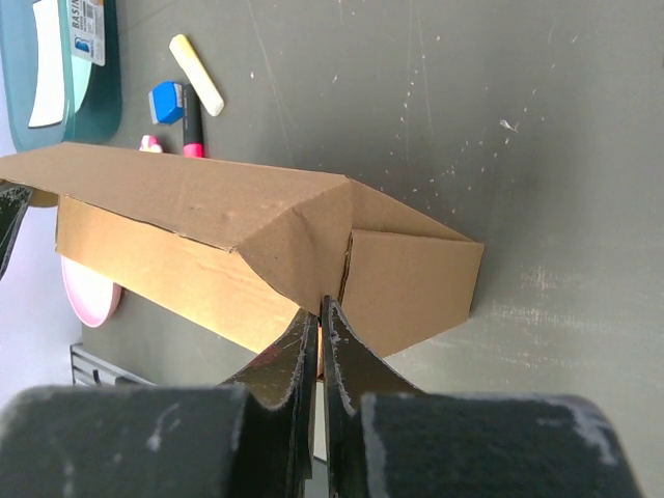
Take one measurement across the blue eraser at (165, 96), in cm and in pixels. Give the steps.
Physical span ≈ 4.9 cm
Endpoints: (164, 82), (167, 123)
Span in the image = sqrt((167 - 164)^2 + (123 - 82)^2) = 41 px
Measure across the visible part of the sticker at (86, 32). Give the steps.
Physical span ≈ 4.9 cm
Endpoints: (69, 33), (104, 32)
Span in the image = sqrt((104 - 69)^2 + (33 - 32)^2) = 35 px
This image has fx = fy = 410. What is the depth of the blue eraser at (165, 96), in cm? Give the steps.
Depth = focal length * physical span / span in the image = 410 * 4.9 / 41 = 49.0 cm
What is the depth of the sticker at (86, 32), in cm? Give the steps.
Depth = focal length * physical span / span in the image = 410 * 4.9 / 35 = 57.4 cm
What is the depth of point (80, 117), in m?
0.554
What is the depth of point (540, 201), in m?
0.272
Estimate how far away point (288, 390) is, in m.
0.072
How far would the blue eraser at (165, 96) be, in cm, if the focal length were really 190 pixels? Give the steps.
Depth = focal length * physical span / span in the image = 190 * 4.9 / 41 = 22.7 cm
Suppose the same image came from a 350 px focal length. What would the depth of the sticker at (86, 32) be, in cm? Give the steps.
Depth = focal length * physical span / span in the image = 350 * 4.9 / 35 = 49.0 cm
